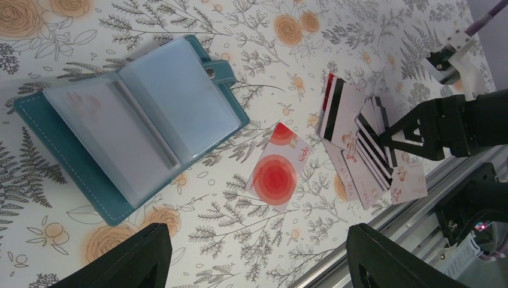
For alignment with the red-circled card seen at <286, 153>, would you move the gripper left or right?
Right.
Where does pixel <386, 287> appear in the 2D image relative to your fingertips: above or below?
Below.
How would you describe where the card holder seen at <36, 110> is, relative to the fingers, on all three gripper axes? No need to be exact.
0.14 m to the left / 0.02 m up / 0.09 m forward.
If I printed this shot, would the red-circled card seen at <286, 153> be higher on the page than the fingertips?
Yes.
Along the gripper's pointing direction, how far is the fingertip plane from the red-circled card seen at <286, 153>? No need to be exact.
0.19 m.
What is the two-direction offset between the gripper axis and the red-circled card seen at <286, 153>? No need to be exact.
0.03 m to the right / 0.06 m down.
